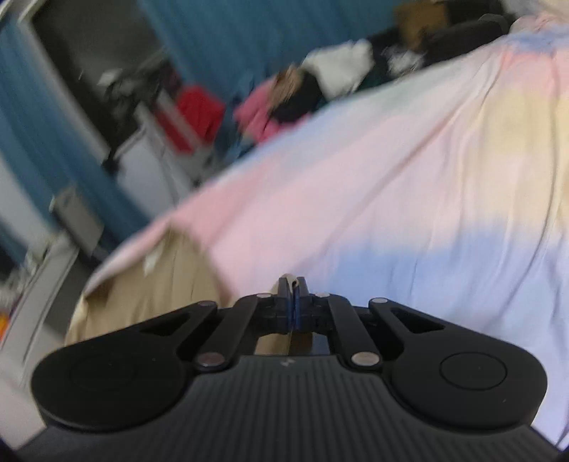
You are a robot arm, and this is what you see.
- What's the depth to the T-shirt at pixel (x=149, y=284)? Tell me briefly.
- The range from the camera to the T-shirt at pixel (x=149, y=284) is 325 millimeters.
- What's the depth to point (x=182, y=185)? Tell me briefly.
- The range from the camera to point (x=182, y=185) is 1533 millimeters.
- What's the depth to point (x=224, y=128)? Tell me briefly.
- The range from the camera to point (x=224, y=128) is 1191 millimeters.
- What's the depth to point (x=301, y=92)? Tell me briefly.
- The range from the camera to point (x=301, y=92) is 944 millimeters.
